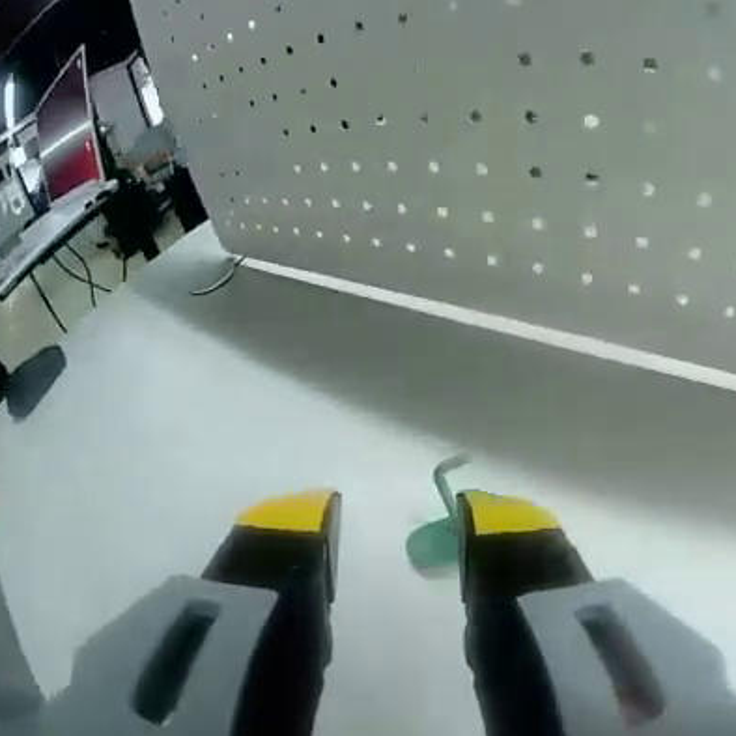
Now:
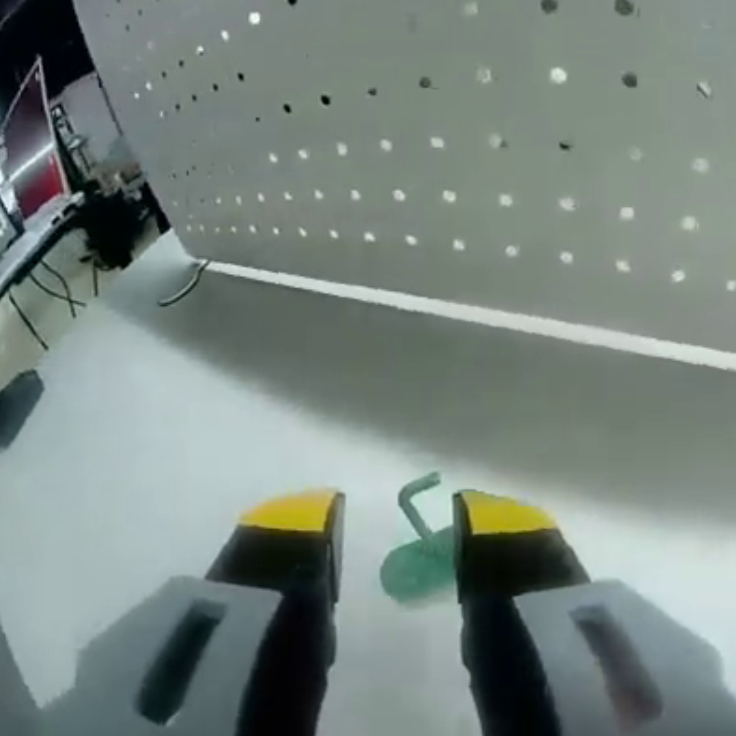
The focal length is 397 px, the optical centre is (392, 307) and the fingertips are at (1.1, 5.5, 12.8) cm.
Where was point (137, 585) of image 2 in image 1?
[145, 571]
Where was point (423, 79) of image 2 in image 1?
[473, 113]
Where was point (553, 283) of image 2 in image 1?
[569, 298]
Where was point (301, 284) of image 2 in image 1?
[335, 285]
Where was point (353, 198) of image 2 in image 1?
[399, 211]
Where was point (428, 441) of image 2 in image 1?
[449, 432]
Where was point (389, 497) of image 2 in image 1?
[414, 480]
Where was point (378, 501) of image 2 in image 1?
[397, 487]
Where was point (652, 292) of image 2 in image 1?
[658, 313]
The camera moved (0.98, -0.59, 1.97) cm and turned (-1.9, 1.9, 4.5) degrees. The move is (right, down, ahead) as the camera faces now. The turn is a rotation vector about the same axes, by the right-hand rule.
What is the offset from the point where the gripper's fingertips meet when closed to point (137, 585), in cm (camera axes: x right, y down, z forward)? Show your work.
Match in image 1: (145, 571)
Lens distortion: too large to triangulate
Depth ≈ 13.3 cm
Right of the camera ≈ -13.1 cm
Down from the camera ≈ 14.3 cm
Offset = (right, down, depth) - fingertips = (-13.1, 14.3, 13.3) - (1.1, 5.5, 12.8) = (-14.2, 8.8, 0.5) cm
If I closed now, would that point be between the fingertips? no
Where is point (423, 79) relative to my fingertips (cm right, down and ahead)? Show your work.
Match in image 1: (473, 113)
Lens distortion: too large to triangulate
Depth ≈ 13.3 cm
Right of the camera ≈ 1.2 cm
Down from the camera ≈ -8.7 cm
Offset = (right, down, depth) - fingertips = (1.2, -8.7, 13.3) - (1.1, 5.5, 12.8) = (0.1, -14.2, 0.5) cm
If I closed now, would that point be between the fingertips? no
